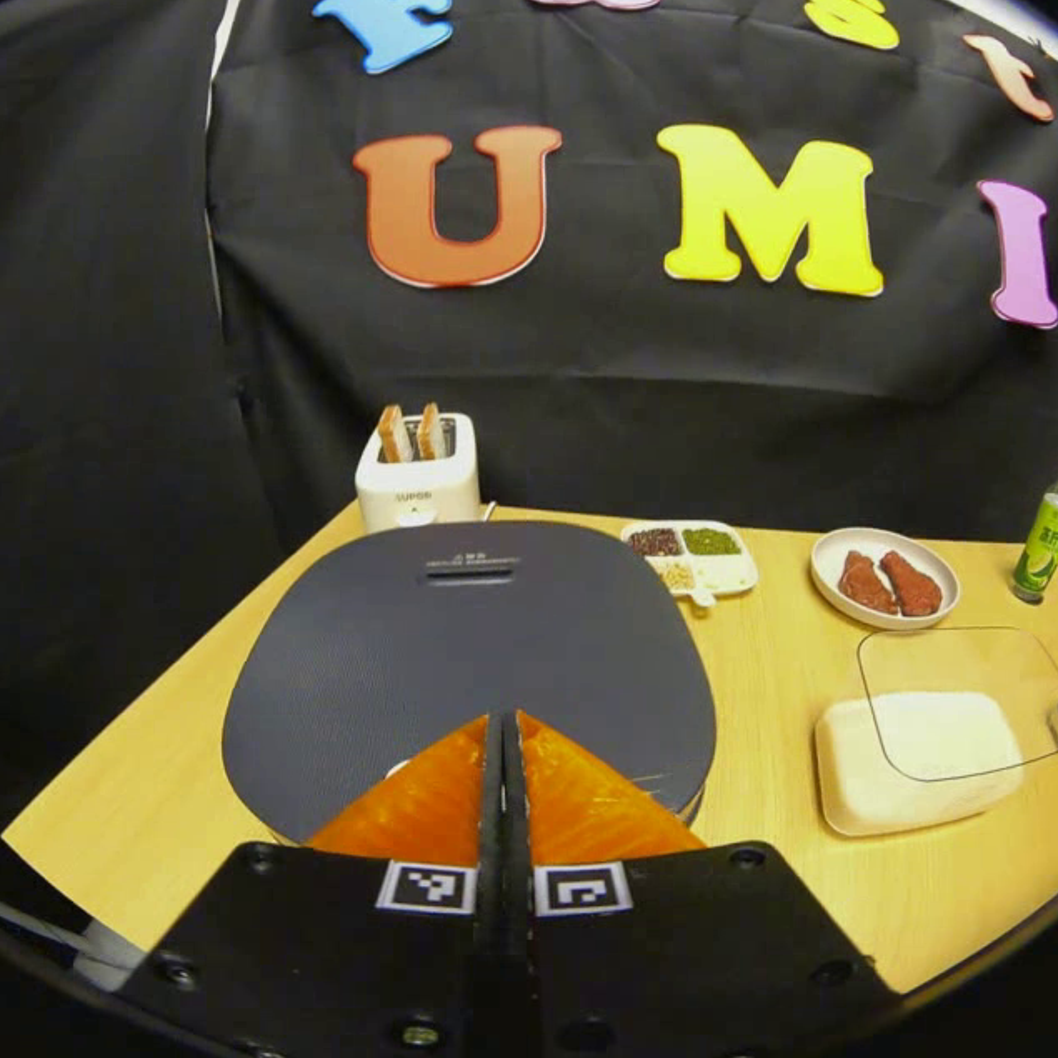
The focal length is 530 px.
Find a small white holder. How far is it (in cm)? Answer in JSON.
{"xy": [412, 494], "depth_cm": 48.6}
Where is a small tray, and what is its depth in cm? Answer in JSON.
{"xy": [722, 573], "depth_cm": 54.4}
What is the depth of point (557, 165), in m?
0.594
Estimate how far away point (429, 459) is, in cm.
53.7
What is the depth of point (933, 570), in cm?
49.2
